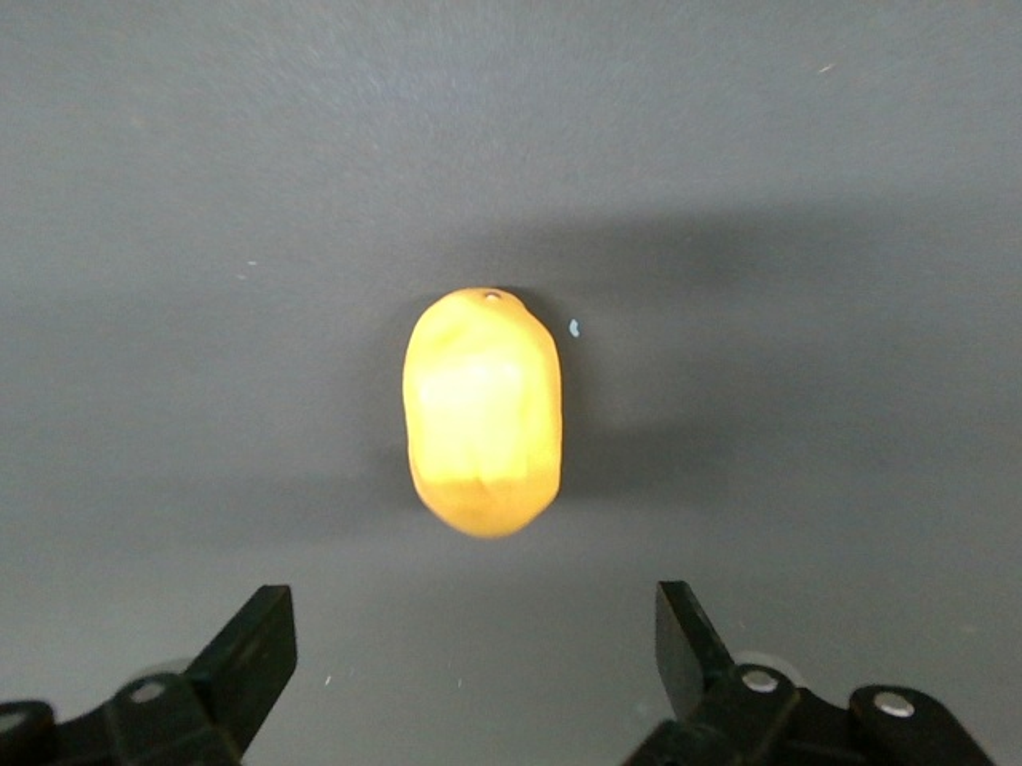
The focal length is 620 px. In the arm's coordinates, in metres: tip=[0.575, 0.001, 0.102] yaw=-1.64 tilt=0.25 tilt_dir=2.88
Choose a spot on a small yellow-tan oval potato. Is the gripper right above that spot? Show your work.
Small yellow-tan oval potato: pixel (481, 359)
Where the gripper would land: (492, 524)
Gap right in the image ≈ -0.002 m
Gap up in the image ≈ 0.058 m
Image right, in the arm's axes = (cos(yaw), sin(yaw)) = (cos(-1.64), sin(-1.64)) = (-0.069, -0.998)
Image up, in the arm's axes = (-sin(yaw), cos(yaw)) = (0.998, -0.069)
Move = gap right · image right + gap up · image up = -0.002 · (-0.069, -0.998) + 0.058 · (0.998, -0.069) = (0.058, -0.002) m
Target = tip + move = (0.575, 0.001) + (0.058, -0.002) = (0.633, -0.001) m
Length of the move = √(0.058² + (-0.002)²) = 0.058 m
Lined up (within 0.02 m)? 0.058 ≥ 0.02, so no
